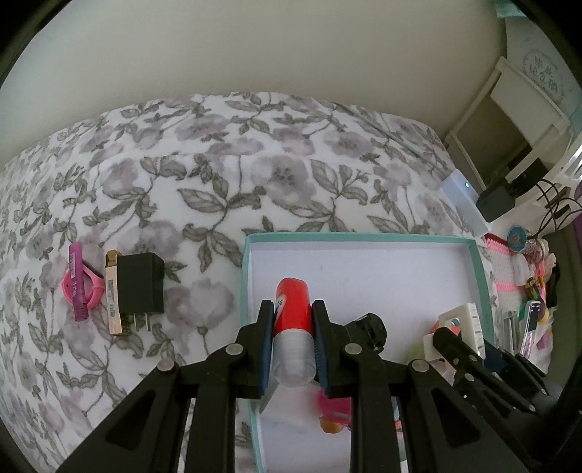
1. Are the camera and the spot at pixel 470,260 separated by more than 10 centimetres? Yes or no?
Yes.
